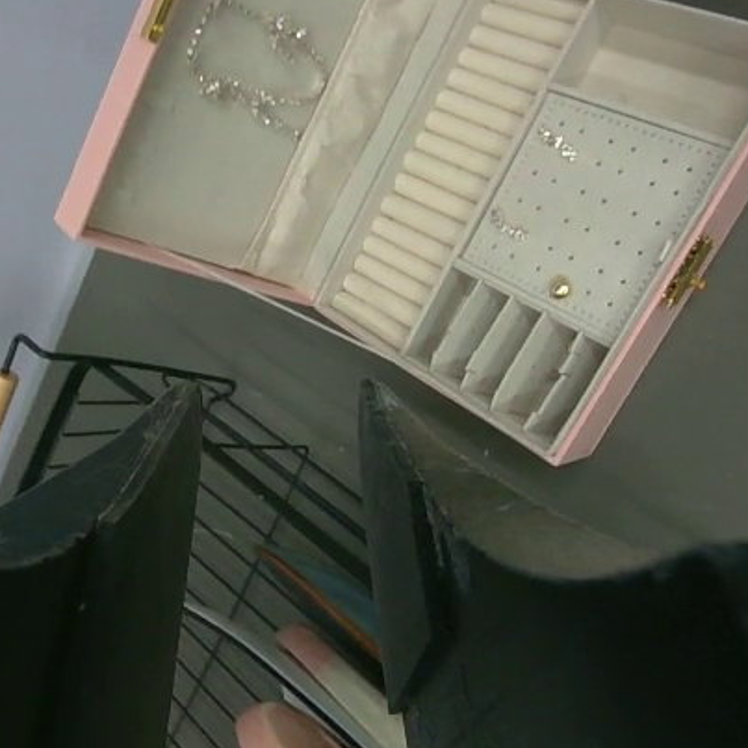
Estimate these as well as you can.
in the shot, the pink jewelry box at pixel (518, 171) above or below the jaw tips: Above
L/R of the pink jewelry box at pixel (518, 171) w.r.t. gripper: Right
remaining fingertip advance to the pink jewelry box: 9.1 inches
